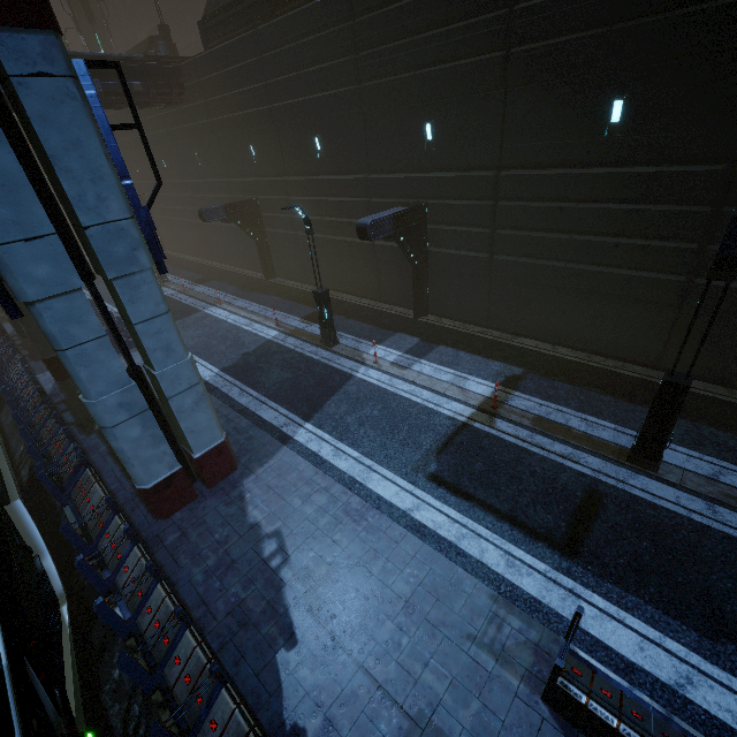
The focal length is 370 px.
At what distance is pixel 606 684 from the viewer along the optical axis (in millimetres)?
5348

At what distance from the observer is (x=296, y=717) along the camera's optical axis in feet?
18.6

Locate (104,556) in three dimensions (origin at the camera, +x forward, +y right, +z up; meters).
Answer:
(7.96, -5.71, -4.07)

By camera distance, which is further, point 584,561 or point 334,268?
point 334,268

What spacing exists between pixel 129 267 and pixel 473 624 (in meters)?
8.95

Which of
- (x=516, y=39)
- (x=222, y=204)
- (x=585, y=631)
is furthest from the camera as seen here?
(x=222, y=204)

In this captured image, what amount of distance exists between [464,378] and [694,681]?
8.58 meters

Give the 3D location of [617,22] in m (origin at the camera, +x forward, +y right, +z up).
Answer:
(9.23, 6.24, 8.66)

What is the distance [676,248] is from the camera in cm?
1029

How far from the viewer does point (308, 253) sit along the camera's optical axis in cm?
2162

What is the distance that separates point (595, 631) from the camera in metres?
6.22

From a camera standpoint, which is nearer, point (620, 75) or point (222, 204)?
point (620, 75)

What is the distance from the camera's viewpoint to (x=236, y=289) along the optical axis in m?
23.3

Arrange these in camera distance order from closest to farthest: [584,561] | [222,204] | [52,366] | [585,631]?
1. [585,631]
2. [584,561]
3. [52,366]
4. [222,204]

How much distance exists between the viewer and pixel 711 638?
5.99m

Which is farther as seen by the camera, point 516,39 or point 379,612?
point 516,39

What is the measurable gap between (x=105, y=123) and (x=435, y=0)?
36.3 feet

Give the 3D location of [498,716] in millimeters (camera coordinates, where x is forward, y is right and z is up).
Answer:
(5453, 1917, -5155)

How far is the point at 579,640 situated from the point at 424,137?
50.4ft

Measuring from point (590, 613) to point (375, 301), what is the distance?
15.6 metres

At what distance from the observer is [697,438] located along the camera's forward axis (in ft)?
31.2

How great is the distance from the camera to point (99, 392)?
279 inches

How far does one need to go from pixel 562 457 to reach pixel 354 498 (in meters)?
5.40
